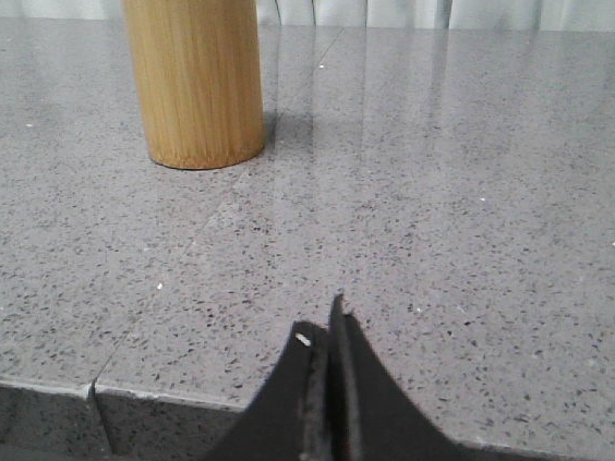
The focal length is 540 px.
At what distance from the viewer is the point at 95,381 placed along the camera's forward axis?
19.9 cm

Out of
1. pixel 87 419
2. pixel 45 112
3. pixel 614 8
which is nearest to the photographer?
pixel 87 419

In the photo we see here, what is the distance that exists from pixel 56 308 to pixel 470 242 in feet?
0.638

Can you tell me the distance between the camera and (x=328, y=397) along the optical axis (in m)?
0.097

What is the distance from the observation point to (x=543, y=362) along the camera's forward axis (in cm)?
20.1

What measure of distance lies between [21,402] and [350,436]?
17.4 centimetres

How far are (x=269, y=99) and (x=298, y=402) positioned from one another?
41.3 cm

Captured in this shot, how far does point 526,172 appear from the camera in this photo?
0.336m

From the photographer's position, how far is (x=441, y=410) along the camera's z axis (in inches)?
7.23

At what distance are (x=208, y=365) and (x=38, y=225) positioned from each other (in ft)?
0.494

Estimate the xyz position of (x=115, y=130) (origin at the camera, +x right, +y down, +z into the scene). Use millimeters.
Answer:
(-146, -76, 410)

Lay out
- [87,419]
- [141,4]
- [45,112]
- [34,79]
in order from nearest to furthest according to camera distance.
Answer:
[87,419] < [141,4] < [45,112] < [34,79]

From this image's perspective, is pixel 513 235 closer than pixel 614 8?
Yes

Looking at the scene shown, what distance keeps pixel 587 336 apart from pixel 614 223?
98 millimetres

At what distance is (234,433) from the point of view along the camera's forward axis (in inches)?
2.94

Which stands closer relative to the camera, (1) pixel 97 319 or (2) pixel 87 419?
(2) pixel 87 419

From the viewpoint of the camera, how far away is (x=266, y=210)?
301 mm

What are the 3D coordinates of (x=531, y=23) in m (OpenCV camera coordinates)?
(0.288, -0.267, 0.684)

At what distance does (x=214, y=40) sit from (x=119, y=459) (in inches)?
8.66

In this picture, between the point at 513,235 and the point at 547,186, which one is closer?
the point at 513,235

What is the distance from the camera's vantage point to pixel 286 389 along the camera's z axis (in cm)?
8.5

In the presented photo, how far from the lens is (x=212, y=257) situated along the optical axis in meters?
0.263

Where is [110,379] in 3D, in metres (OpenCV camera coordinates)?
(-0.071, 0.054, 0.199)
